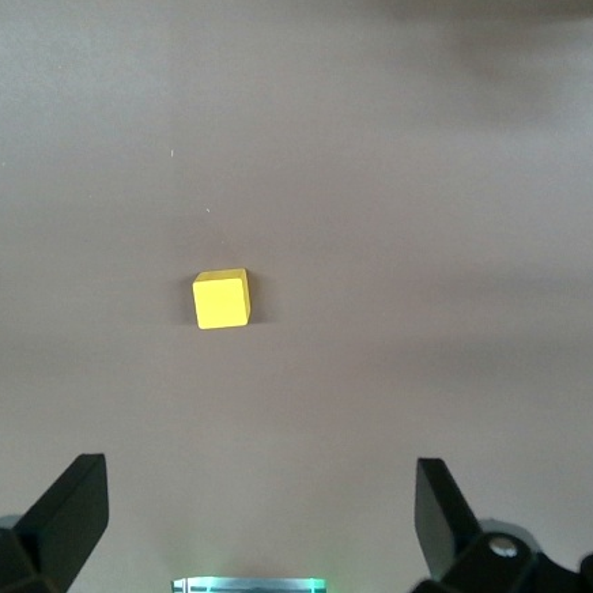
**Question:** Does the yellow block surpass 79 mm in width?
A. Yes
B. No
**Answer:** B

